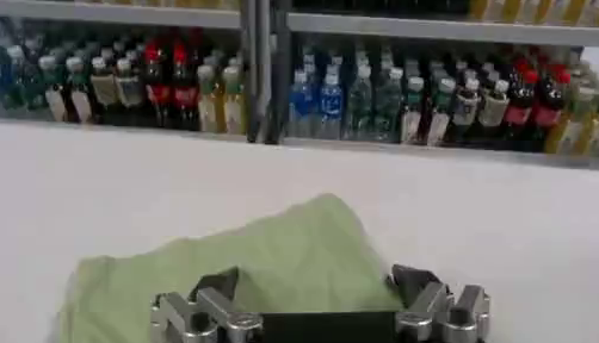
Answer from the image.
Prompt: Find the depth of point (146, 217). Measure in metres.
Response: Looks like 0.261 metres.

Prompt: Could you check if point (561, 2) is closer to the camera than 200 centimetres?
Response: yes

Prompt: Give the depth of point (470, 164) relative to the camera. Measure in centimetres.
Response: It's 32.4 centimetres away.

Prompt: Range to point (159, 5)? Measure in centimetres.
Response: Approximately 98.8 centimetres.

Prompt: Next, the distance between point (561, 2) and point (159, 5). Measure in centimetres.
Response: About 94.1 centimetres.

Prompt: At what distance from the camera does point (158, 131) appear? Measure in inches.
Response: Point (158, 131) sits about 44.6 inches away.

